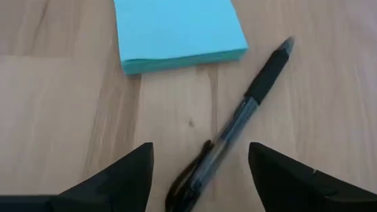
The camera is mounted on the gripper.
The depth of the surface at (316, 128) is 13.1 centimetres.
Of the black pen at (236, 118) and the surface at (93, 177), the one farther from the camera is the black pen at (236, 118).
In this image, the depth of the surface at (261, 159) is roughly 9.3 centimetres.
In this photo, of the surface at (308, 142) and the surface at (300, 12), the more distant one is the surface at (300, 12).
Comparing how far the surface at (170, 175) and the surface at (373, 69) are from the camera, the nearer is the surface at (170, 175).
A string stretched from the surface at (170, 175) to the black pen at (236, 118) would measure 4.8 centimetres.
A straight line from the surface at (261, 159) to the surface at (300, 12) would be 12.1 centimetres long.
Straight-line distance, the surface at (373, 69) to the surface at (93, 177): 17.7 centimetres.
